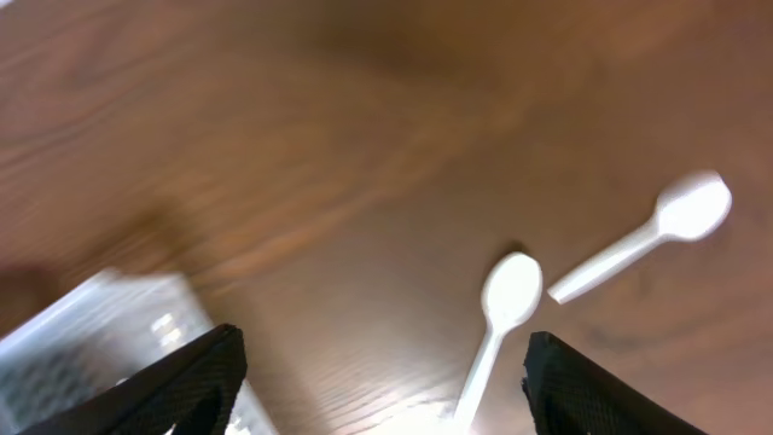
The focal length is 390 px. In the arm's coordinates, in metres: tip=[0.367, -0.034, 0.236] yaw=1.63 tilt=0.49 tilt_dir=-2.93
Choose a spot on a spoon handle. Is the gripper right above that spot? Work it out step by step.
Spoon handle: at (637, 243)
Spot straight below the gripper: (406, 273)
Offset right in the picture ≈ 0.191 m
Offset up in the picture ≈ 0.027 m
Picture right, in the arm's axes = (cos(yaw), sin(yaw)) = (cos(1.63), sin(1.63)) = (-0.059, 0.998)
Picture up, in the arm's axes = (-sin(yaw), cos(yaw)) = (-0.998, -0.059)
Move = offset right × picture right + offset up × picture up = 0.191 × (-0.059, 0.998) + 0.027 × (-0.998, -0.059) = (-0.038, 0.189) m
New position = tip + move = (0.367, -0.034) + (-0.038, 0.189) = (0.329, 0.155) m
Distance to move = √((-0.038)² + 0.189²) = 0.193 m
Lined up (within 0.02 m)? 0.193 ≥ 0.02, so no
